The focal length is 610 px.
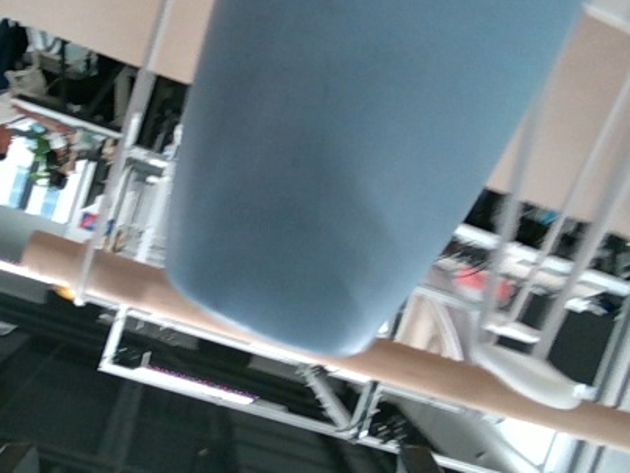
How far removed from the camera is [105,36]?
70.9cm

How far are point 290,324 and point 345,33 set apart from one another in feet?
0.212

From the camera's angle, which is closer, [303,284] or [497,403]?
[303,284]

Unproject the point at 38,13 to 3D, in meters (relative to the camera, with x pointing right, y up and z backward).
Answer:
(-0.323, 0.261, -0.684)

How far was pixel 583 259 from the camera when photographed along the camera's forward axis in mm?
186

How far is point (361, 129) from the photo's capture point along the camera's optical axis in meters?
0.131

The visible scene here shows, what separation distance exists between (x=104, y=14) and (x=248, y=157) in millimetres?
548

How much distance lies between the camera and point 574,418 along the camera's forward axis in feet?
0.674

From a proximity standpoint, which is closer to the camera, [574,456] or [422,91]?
[422,91]

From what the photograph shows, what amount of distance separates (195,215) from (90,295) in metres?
0.048

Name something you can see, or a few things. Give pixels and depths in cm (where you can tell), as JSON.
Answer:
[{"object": "cup", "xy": [376, 105], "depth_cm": 13.0}, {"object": "wires", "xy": [627, 168]}, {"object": "rod", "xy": [455, 379], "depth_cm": 19.5}]

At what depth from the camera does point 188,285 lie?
0.481 ft

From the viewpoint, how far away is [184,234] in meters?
0.147

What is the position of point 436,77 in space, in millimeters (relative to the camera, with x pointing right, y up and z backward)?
(25, 33, -130)

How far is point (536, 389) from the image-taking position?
0.493ft

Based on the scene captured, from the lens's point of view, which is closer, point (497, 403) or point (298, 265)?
point (298, 265)

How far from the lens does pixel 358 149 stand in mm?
132

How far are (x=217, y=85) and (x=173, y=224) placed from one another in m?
0.037
